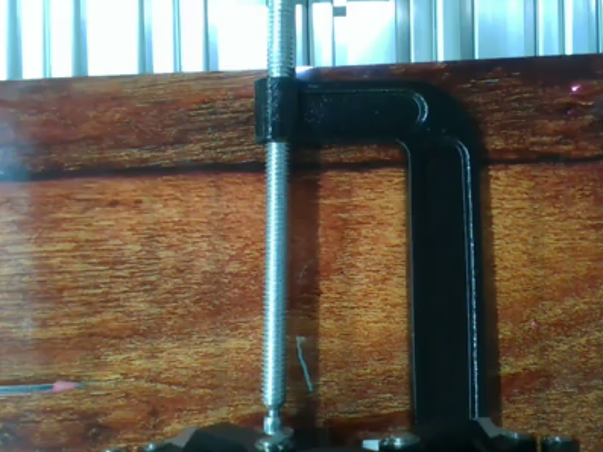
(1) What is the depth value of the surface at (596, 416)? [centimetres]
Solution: Around 41.0 cm
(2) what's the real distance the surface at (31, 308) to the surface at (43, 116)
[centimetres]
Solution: Around 11.7 cm
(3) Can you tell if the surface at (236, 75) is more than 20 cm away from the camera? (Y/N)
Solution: Y
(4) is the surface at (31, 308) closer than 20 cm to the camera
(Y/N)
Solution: N
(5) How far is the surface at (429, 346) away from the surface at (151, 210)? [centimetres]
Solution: Around 18.9 cm
